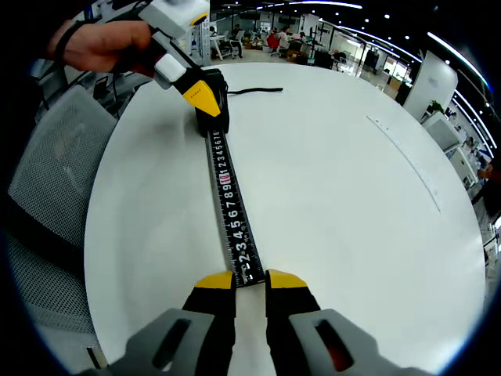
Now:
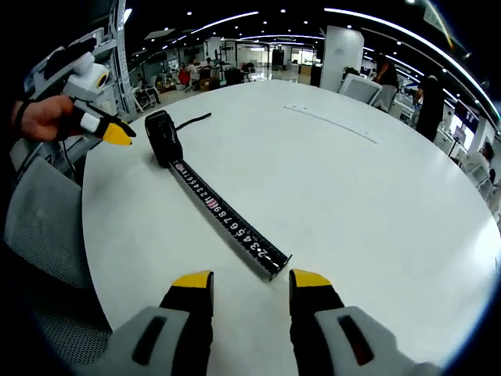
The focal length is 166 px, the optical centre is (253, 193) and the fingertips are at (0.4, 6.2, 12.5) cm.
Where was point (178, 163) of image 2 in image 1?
[218, 135]
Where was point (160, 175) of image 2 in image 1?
[193, 143]
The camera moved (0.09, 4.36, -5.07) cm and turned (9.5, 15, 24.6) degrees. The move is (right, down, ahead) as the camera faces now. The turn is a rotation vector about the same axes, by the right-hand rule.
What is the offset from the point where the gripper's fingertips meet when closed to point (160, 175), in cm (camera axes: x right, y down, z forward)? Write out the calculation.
Same point in image 1: (193, 143)
Lens distortion: large, but it mostly cancels out here
Without the rotation = (193, 143) rotated by (-9.5, -15, -24.6) degrees = (128, 209)
Parallax in y = 209 - 175 = 34 px
Pixels from centre = 209 - 193 = 16 px
Depth = (focal length * move down - pixels from centre * move ahead) / parallax = (166 * 4.36 - 16 * (-5.07)) / 34 = (723.76 - (-81.12)) / 34 = 804.88 / 34 = 23.7 cm
Right of the camera: about -14.9 cm
Down from the camera: about -3.0 cm
From the fingertips = (right, down, depth) - fingertips = (-14.9, -3.0, 23.7) - (0.4, 6.2, 12.5) = (-15.3, -9.2, 11.2) cm
Between the fingers? no
